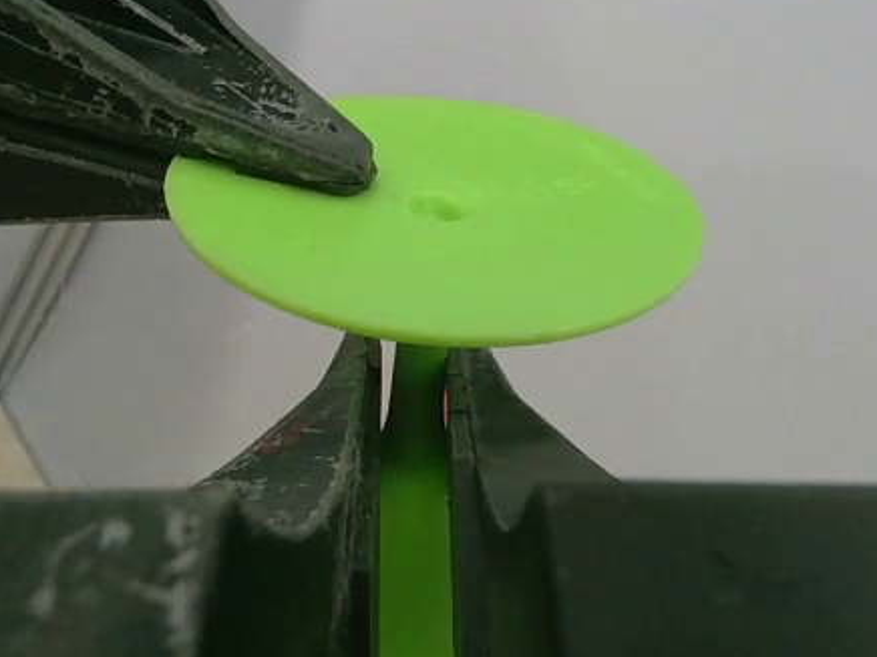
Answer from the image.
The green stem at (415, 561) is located five centimetres from the end effector's fingertips.
